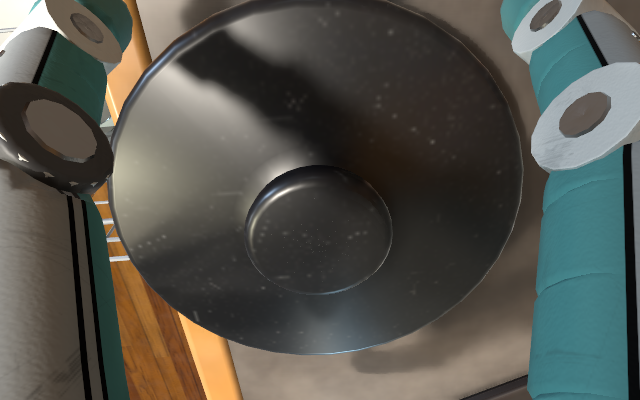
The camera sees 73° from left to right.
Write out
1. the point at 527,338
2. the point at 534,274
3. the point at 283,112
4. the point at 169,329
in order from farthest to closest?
the point at 169,329
the point at 527,338
the point at 534,274
the point at 283,112

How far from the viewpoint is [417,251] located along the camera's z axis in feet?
0.53

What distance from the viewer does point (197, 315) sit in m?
0.18

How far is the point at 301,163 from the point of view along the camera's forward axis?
0.457 ft

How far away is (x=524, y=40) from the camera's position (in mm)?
86

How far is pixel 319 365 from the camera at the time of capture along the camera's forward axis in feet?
0.76

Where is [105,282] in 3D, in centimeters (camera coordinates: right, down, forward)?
(-2.6, 1.0, 5.3)

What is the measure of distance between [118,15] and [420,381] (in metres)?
0.23

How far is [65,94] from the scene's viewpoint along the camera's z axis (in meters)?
0.07

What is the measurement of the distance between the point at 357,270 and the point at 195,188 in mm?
62

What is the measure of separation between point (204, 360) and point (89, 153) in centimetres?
19.0

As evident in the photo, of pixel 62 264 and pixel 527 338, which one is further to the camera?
pixel 527 338

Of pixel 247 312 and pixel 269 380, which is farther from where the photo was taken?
pixel 269 380

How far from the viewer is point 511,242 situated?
0.19 m

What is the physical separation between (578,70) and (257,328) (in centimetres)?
15.1

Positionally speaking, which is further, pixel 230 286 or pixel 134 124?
pixel 230 286

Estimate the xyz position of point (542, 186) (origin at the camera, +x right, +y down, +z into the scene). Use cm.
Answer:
(9.2, -0.6, 17.8)

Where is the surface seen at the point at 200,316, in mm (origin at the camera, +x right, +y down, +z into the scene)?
(-49, 48, 177)

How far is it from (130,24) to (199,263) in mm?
88

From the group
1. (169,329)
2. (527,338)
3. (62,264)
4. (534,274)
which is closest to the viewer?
(62,264)

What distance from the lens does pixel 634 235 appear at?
46mm

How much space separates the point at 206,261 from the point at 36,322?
0.392 feet

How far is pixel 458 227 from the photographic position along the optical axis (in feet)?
0.52
